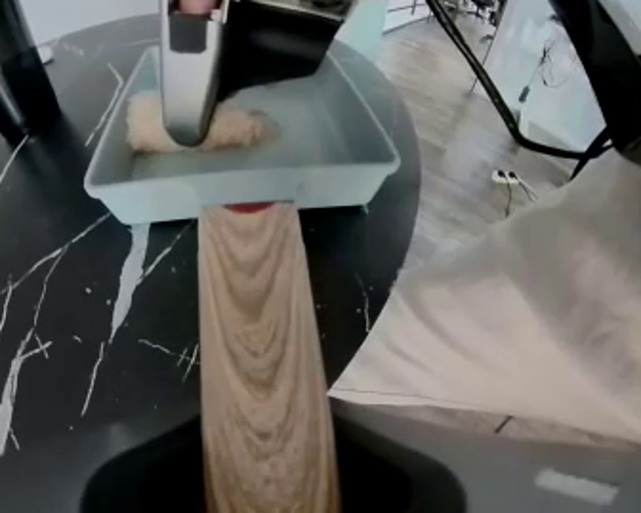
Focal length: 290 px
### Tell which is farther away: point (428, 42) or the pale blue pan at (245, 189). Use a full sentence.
For point (428, 42) versus the pale blue pan at (245, 189), the deeper object is point (428, 42).

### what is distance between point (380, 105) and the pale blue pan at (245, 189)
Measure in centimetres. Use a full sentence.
The actual distance between point (380, 105) and the pale blue pan at (245, 189) is close to 18.5 centimetres.

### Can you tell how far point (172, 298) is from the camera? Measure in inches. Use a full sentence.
The distance between the lens and point (172, 298) is 4.9 inches.

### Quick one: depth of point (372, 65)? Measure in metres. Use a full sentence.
From the viewpoint of this photo, point (372, 65) is 0.306 metres away.

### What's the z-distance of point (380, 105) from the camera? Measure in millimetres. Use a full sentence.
Point (380, 105) has a depth from the camera of 249 millimetres.

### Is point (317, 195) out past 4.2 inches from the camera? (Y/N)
Y

